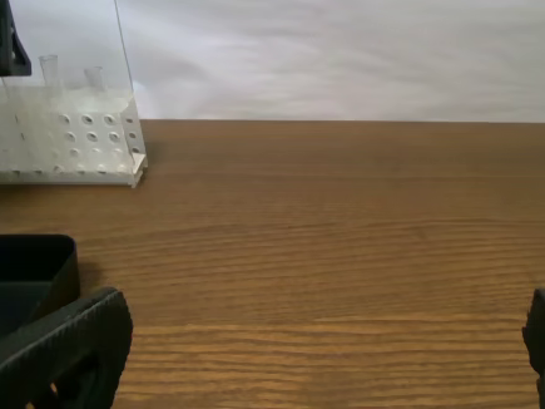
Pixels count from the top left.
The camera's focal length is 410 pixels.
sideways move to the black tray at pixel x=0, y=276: Left 10.6 in
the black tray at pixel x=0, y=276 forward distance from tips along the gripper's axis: 5.6 in
